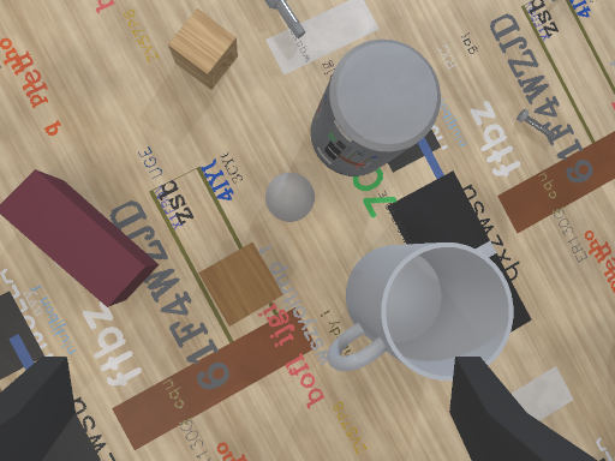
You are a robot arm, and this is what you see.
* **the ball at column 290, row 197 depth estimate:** 36.8 cm
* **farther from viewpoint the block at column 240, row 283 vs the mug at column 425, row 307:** The mug
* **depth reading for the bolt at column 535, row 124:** 42.8 cm
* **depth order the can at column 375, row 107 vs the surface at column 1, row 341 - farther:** The surface at column 1, row 341
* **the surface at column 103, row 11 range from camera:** 39.7 cm
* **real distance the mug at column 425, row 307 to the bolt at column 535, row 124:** 19.1 cm
